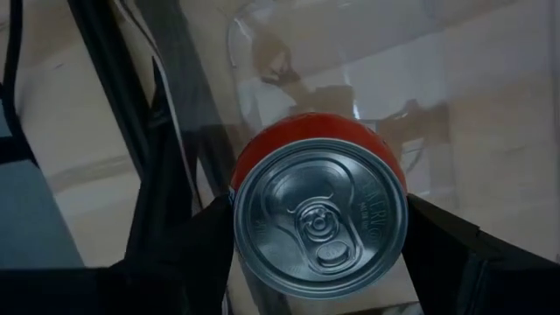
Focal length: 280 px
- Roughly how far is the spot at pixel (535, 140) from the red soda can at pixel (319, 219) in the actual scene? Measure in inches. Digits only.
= 8.0
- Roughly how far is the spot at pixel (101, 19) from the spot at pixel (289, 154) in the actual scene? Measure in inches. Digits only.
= 8.2
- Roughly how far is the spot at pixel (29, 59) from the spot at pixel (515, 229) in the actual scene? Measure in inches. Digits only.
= 16.6
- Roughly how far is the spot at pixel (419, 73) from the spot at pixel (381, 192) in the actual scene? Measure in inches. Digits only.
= 5.9
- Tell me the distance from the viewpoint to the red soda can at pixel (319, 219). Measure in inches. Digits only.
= 3.6
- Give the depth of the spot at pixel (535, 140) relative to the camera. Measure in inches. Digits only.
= 7.9
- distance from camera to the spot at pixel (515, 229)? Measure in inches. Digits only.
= 8.5
